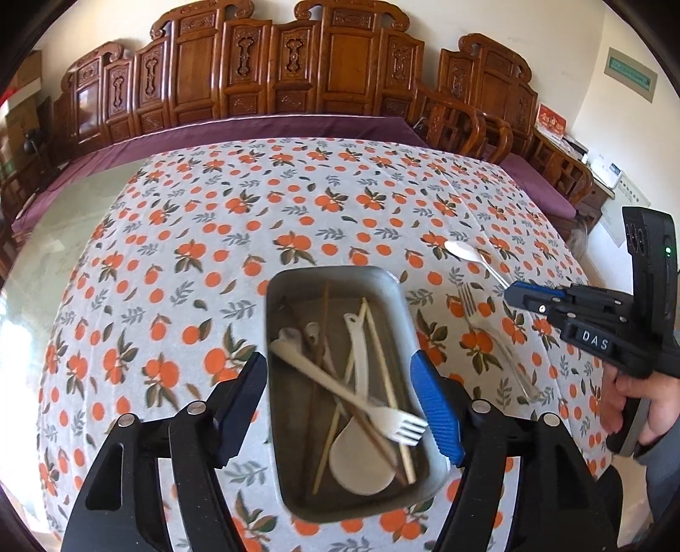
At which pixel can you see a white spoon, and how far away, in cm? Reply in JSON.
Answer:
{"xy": [361, 463], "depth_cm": 17.0}

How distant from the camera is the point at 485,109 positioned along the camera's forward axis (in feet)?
3.295

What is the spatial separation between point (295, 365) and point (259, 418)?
0.201 ft

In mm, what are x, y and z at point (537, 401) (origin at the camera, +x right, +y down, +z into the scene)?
(243, 138, 231)

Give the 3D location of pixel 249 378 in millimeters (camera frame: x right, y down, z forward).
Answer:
(-38, 37, 100)

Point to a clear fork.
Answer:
(493,336)

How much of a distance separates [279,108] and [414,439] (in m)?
1.267

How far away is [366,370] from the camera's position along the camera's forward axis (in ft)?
0.714

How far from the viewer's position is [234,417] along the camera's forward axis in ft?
0.266

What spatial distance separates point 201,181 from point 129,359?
336 mm

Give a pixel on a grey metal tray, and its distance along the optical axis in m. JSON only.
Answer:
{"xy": [425, 442], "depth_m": 0.180}

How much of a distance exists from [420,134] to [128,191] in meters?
1.081

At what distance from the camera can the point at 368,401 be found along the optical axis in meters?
0.205

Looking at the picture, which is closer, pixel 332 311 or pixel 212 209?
pixel 332 311

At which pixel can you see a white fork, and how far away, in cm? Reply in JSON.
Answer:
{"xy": [340, 393], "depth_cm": 20.3}

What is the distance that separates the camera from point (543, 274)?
366 mm

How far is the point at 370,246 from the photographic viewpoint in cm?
34.2

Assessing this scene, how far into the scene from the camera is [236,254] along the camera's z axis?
308mm

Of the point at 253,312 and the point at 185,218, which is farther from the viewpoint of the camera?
the point at 185,218

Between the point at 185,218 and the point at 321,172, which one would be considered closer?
the point at 185,218

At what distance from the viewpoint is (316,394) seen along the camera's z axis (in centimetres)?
22.2
